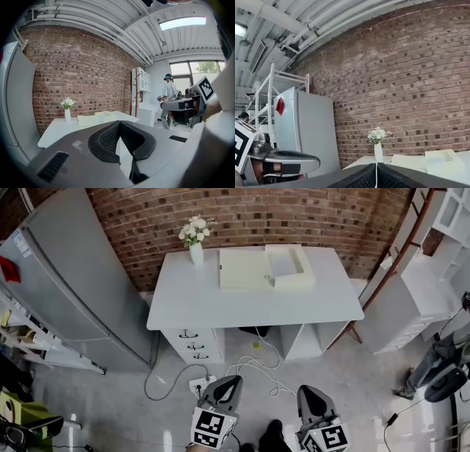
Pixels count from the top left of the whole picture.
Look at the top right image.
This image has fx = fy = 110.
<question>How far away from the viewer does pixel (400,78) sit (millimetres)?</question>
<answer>Close to 1035 millimetres.</answer>
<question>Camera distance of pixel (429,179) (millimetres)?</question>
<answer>Roughly 49 millimetres.</answer>
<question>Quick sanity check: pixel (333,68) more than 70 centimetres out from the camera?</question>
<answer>yes</answer>
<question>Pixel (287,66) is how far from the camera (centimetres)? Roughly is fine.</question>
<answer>Somewhere near 233 centimetres.</answer>
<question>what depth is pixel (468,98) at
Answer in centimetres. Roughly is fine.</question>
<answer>Somewhere near 63 centimetres.</answer>
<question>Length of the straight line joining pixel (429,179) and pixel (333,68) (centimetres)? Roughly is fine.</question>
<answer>They're about 166 centimetres apart.</answer>
